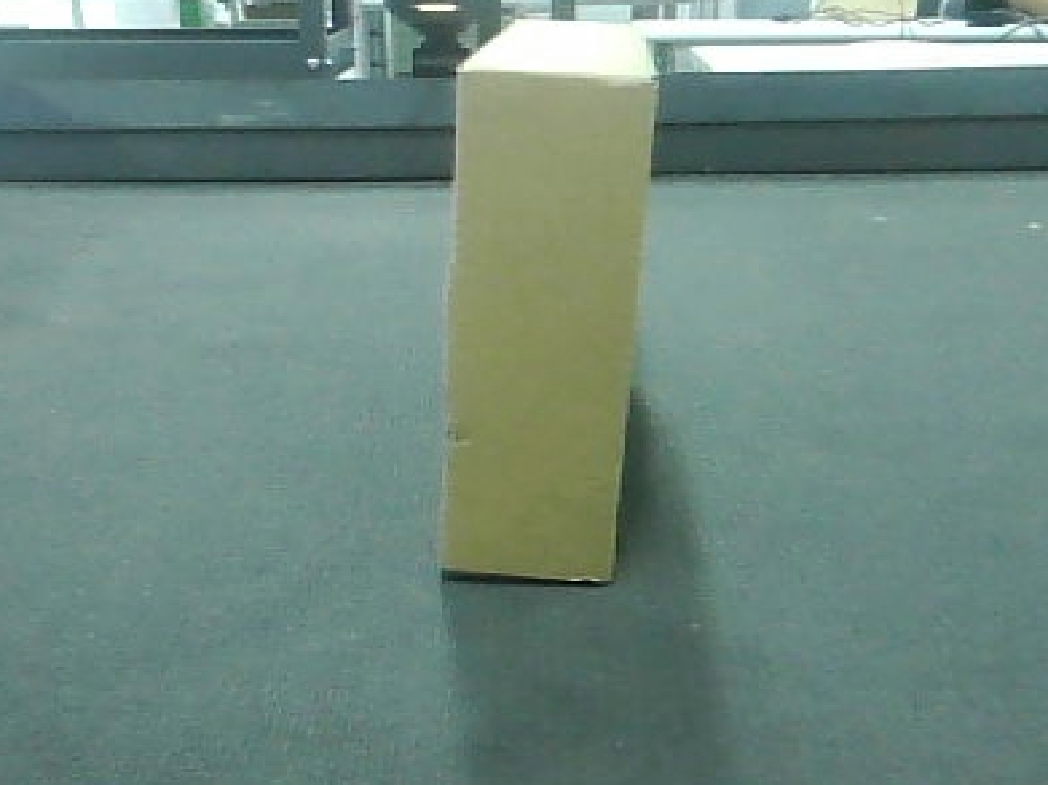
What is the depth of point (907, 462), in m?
0.51
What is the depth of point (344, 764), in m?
0.33
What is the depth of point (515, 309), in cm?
37.5
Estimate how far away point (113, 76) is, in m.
1.82
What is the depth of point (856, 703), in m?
0.35
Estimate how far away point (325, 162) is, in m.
1.07
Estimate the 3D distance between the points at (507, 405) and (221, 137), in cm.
77.5
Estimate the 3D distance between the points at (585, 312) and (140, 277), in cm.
52.4
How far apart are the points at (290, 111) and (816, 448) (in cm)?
68.0
